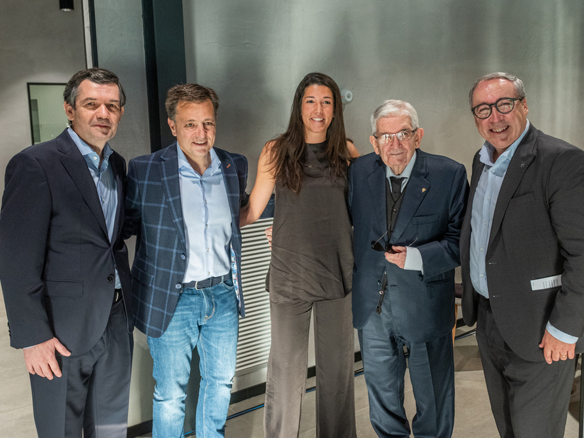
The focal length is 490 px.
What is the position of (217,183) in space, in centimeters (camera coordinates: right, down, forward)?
(-36, -17, 239)

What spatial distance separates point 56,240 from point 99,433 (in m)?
0.90

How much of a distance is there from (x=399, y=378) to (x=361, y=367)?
159 centimetres

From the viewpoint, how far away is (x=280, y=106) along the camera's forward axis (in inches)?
131

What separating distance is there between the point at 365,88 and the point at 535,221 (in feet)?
6.98

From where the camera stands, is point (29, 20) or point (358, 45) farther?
point (29, 20)

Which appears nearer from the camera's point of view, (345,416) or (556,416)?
(556,416)

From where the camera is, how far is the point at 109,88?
2034 millimetres

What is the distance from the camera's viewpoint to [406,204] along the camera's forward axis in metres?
2.28

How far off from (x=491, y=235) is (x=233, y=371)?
4.76 feet

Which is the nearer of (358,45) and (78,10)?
(358,45)

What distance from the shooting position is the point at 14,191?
70.3 inches

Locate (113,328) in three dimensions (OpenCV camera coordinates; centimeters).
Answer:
(-77, 47, 211)

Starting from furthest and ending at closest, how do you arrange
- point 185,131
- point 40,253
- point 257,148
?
point 257,148 → point 185,131 → point 40,253

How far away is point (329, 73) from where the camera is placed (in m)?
3.50

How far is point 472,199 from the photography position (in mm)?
2165

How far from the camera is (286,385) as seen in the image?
2554 mm

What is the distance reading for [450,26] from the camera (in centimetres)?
414

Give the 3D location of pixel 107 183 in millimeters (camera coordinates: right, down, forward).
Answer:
(-792, -154, 2121)

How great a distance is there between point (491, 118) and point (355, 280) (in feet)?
3.26

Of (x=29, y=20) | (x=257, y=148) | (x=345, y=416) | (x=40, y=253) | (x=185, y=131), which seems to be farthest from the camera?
(x=29, y=20)

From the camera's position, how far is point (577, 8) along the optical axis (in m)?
4.90

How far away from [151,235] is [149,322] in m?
0.40
